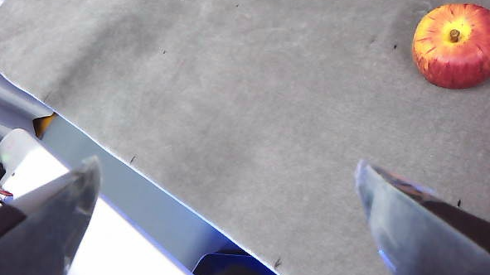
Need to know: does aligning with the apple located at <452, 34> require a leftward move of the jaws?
no

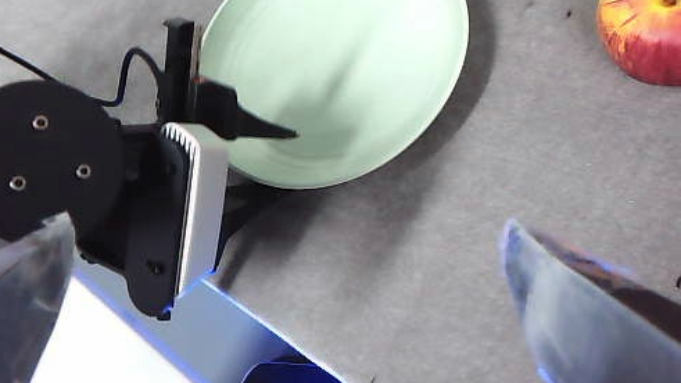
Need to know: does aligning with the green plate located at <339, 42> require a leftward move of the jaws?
no

